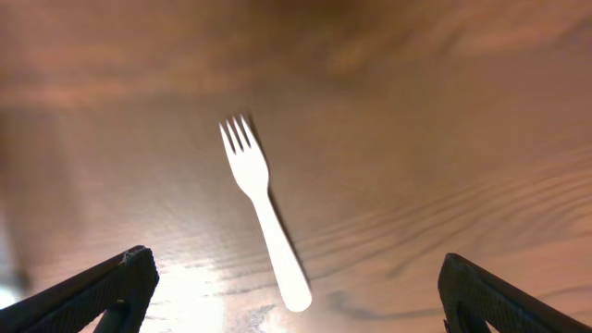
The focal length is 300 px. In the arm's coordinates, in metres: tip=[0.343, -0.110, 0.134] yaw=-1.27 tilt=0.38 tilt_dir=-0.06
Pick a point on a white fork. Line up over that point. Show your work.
White fork: at (245, 156)
Spot straight below the gripper: (269, 196)
Gap right in the image ~ -0.018 m
Gap up in the image ~ 0.032 m
Image right, in the arm's axes = (cos(yaw), sin(yaw)) = (cos(-1.27), sin(-1.27)) = (0.296, -0.955)
Image up, in the arm's axes = (-sin(yaw), cos(yaw)) = (0.955, 0.296)
Move = gap right * image right + gap up * image up = -0.018 * (0.296, -0.955) + 0.032 * (0.955, 0.296) = (0.025, 0.027) m
Goal = tip + move = (0.343, -0.110) + (0.025, 0.027) = (0.368, -0.083) m
Distance to move = sqrt(0.025**2 + 0.027**2) = 0.037 m
Lined up before moving (within 0.02 m)? 0.037 >= 0.02, so no
